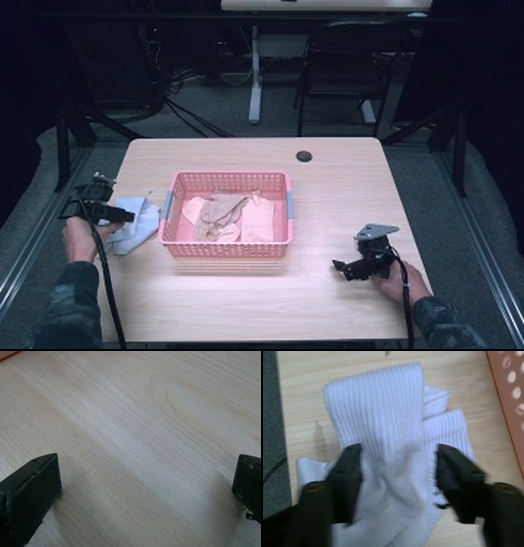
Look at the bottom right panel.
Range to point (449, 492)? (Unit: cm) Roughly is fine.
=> Around 9 cm.
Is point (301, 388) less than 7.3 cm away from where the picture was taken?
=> No.
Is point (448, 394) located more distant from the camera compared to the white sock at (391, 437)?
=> Yes.
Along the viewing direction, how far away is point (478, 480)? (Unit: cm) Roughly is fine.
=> Around 7 cm.
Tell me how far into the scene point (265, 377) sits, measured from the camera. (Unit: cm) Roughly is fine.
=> Around 81 cm.
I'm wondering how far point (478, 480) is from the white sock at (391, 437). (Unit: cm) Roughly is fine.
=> Around 6 cm.
